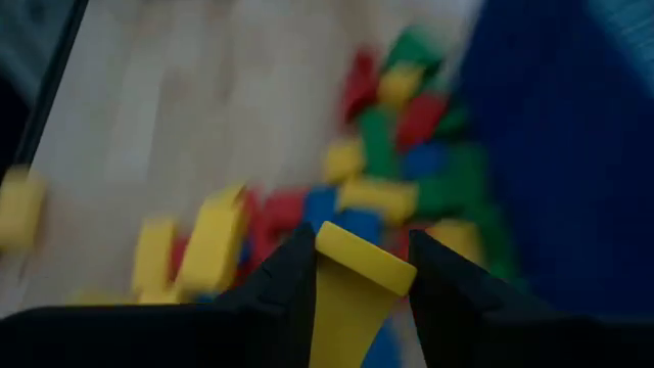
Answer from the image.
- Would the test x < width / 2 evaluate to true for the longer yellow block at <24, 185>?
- yes
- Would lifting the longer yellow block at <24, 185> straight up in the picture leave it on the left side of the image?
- yes
